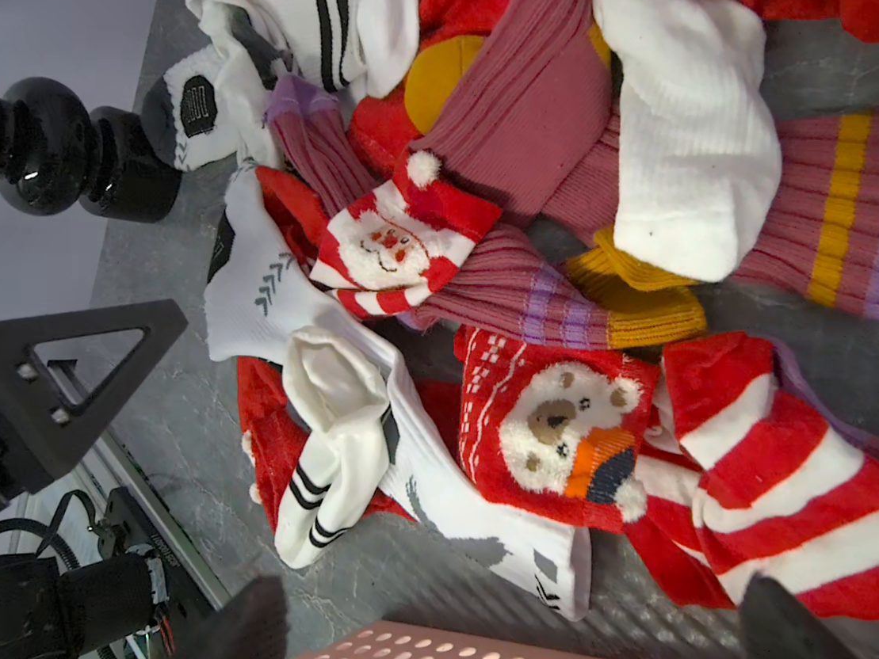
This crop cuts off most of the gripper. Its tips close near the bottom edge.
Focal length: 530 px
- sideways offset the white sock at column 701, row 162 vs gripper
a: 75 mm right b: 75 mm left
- a: 75 mm right
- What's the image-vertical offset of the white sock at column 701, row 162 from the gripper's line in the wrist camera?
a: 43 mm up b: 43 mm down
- a: 43 mm up
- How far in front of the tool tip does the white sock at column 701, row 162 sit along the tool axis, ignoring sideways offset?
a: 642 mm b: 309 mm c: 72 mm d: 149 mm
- d: 149 mm
